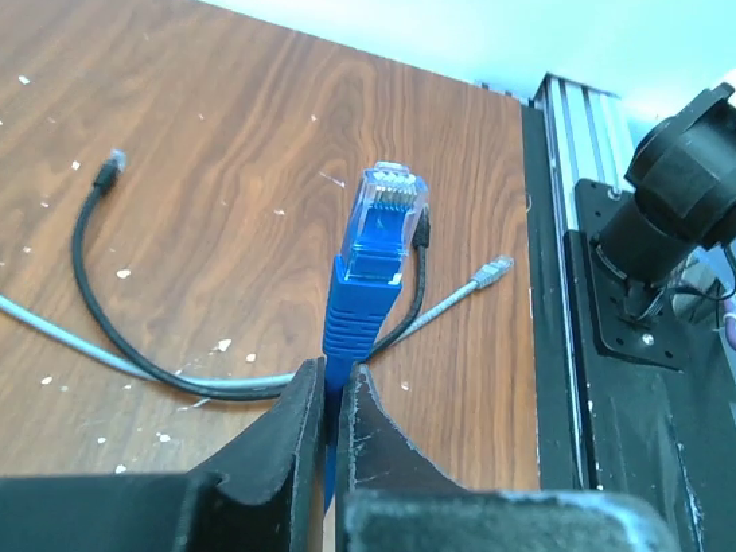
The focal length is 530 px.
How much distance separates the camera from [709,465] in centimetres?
34.2

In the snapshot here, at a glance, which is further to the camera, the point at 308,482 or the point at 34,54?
the point at 34,54

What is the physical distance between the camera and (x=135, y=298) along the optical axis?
329 mm

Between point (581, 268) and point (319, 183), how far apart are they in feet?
0.751

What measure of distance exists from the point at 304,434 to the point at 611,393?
1.084 ft

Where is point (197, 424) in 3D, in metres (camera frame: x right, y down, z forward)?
(-0.095, 0.083, 0.289)

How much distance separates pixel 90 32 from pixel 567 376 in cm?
51.4

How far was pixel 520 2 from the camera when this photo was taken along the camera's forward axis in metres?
0.578

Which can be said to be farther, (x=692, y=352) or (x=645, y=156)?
(x=692, y=352)

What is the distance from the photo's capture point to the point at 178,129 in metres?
0.435

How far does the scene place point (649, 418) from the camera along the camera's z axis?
0.356 metres

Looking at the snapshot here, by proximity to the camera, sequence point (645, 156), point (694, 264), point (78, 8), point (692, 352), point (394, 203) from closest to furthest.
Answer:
point (394, 203)
point (645, 156)
point (692, 352)
point (694, 264)
point (78, 8)

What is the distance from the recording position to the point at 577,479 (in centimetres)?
32.2

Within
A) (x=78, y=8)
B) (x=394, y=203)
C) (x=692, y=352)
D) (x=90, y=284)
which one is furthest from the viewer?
(x=78, y=8)

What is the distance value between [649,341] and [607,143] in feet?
0.886

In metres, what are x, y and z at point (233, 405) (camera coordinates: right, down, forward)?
(-0.078, 0.075, 0.300)

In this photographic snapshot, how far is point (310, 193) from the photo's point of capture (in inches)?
16.70

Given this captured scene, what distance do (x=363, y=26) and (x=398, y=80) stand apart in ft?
0.364

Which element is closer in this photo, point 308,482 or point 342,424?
point 308,482

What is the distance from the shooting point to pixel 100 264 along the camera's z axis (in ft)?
1.110

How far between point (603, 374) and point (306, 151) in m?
0.296

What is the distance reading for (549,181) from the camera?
1.691 ft

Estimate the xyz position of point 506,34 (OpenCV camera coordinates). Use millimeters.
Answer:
(159, -278, 606)
